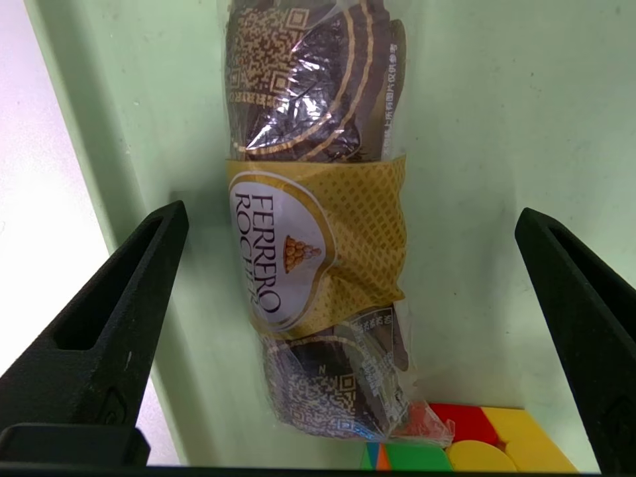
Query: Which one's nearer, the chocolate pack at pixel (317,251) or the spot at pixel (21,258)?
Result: the chocolate pack at pixel (317,251)
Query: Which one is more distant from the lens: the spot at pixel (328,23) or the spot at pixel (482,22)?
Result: the spot at pixel (482,22)
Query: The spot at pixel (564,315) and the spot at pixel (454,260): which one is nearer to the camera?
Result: the spot at pixel (564,315)
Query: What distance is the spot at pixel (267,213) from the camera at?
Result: 9.2 centimeters
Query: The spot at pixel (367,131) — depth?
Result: 9.1 centimeters
